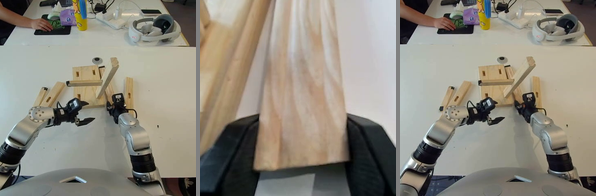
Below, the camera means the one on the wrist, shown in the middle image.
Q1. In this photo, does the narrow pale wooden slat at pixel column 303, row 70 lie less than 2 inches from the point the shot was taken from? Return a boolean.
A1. false

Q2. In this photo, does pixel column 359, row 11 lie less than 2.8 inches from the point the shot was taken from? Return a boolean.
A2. false

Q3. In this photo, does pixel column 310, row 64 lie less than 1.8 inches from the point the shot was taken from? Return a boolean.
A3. false

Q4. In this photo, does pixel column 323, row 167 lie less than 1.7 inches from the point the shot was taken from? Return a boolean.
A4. false

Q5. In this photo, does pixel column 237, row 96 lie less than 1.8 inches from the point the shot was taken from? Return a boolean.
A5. false

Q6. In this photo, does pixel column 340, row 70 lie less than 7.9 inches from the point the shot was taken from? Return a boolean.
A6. true

